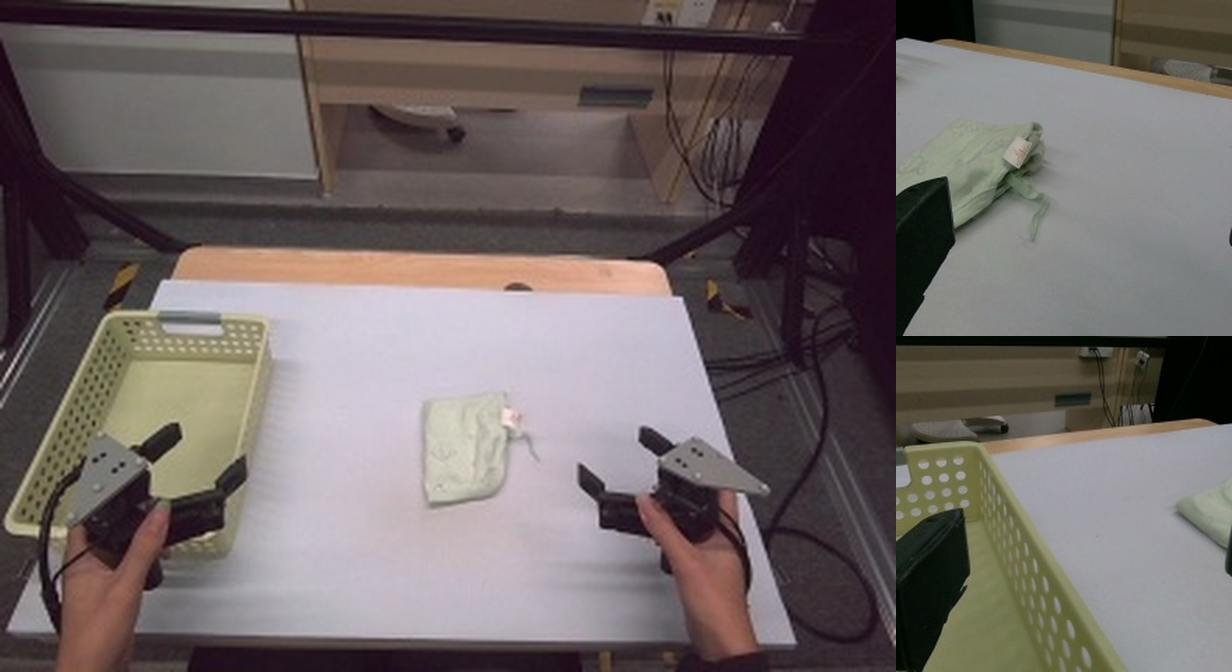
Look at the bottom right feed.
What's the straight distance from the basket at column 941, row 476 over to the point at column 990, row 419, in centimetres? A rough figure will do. around 187 cm
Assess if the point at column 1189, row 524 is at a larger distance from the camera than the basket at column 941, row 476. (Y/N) Y
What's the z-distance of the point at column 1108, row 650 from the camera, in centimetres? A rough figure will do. around 12 cm
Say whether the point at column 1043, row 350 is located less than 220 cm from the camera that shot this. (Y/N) Y
